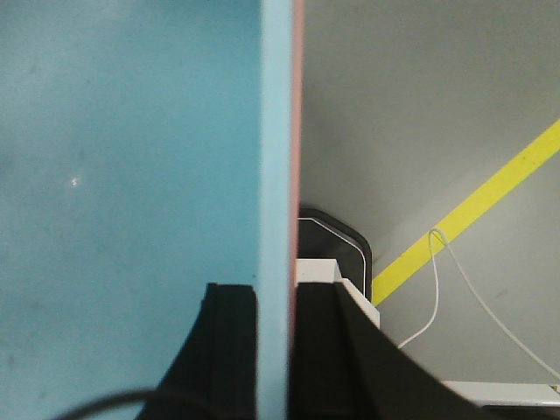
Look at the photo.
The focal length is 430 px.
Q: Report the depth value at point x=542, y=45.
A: around 100.2 cm
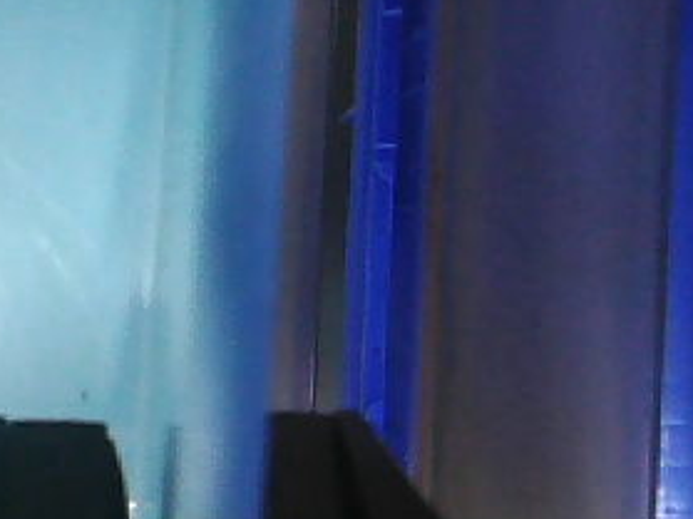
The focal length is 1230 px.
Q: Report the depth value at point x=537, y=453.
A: around 20.3 cm
